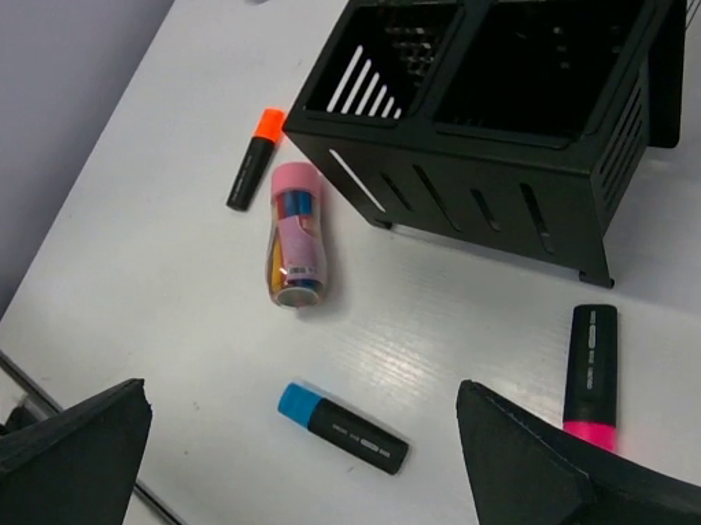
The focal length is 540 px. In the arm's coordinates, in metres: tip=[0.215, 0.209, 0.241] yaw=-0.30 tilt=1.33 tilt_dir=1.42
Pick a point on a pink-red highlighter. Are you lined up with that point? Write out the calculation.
Pink-red highlighter: at (591, 370)
Going straight down, the gripper lands at: (510, 484)
Gap right in the image ≈ 0.057 m
Gap up in the image ≈ 0.057 m
Image right, in the arm's axes = (cos(yaw), sin(yaw)) = (cos(-0.30), sin(-0.30)) = (0.955, -0.296)
Image up, in the arm's axes = (-sin(yaw), cos(yaw)) = (0.296, 0.955)
Move = gap right · image right + gap up · image up = 0.057 · (0.955, -0.296) + 0.057 · (0.296, 0.955) = (0.071, 0.038) m
Target = tip + move = (0.215, 0.209) + (0.071, 0.038) = (0.286, 0.247) m
Distance to move = √(0.071² + 0.038²) = 0.081 m
Lined up (within 0.02 m)? 0.081 ≥ 0.02, so no
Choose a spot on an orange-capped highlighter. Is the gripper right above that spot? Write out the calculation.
Orange-capped highlighter: at (269, 130)
Going straight down, the gripper lands at: (510, 484)
Gap right in the image ≈ -0.176 m
Gap up in the image ≈ 0.339 m
Image right, in the arm's axes = (cos(yaw), sin(yaw)) = (cos(-0.30), sin(-0.30)) = (0.955, -0.296)
Image up, in the arm's axes = (-sin(yaw), cos(yaw)) = (0.296, 0.955)
Move = gap right · image right + gap up · image up = -0.176 · (0.955, -0.296) + 0.339 · (0.296, 0.955) = (-0.068, 0.376) m
Target = tip + move = (0.215, 0.209) + (-0.068, 0.376) = (0.147, 0.585) m
Distance to move = √((-0.068)² + 0.376²) = 0.382 m
Lined up (within 0.02 m)? 0.382 ≥ 0.02, so no
